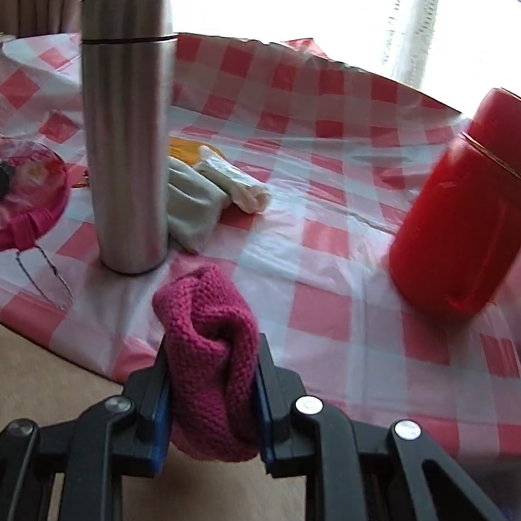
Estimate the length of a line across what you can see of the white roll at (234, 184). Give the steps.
True span ≈ 9.4 cm
Edge pixels: (197, 158), (267, 206)
Span in the image = √((267 - 197)² + (206 - 158)²) = 85 px
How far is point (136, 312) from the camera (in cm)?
24.5
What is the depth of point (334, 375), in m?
0.22
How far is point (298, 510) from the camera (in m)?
0.14
